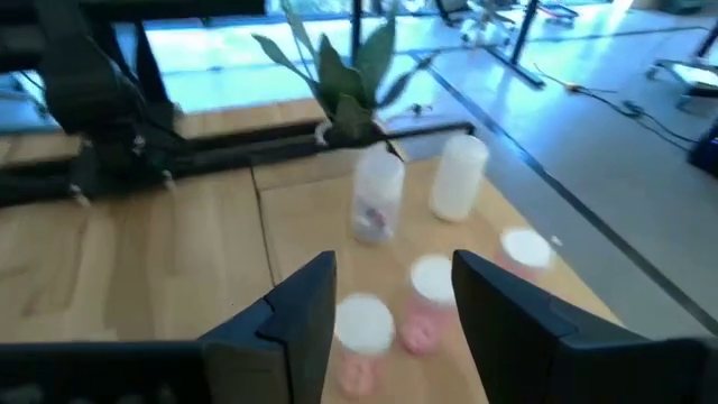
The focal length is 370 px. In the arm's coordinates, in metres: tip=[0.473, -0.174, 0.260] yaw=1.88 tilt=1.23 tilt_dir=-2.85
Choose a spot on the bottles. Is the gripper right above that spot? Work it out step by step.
Bottles: at (424, 302)
Going straight down, the gripper lands at: (383, 360)
Offset right in the image ≈ 0.021 m
Offset up in the image ≈ 0.029 m
Image right, in the arm's axes = (cos(yaw), sin(yaw)) = (cos(1.88), sin(1.88)) = (-0.304, 0.953)
Image up, in the arm's axes = (-sin(yaw), cos(yaw)) = (-0.953, -0.304)
Move = offset right · image right + offset up · image up = 0.021 · (-0.304, 0.953) + 0.029 · (-0.953, -0.304) = (-0.034, 0.011) m
Goal = tip + move = (0.473, -0.174) + (-0.034, 0.011) = (0.439, -0.163) m
Length of the move = √((-0.034)² + 0.011²) = 0.036 m
Lined up (within 0.02 m)? 0.036 ≥ 0.02, so no
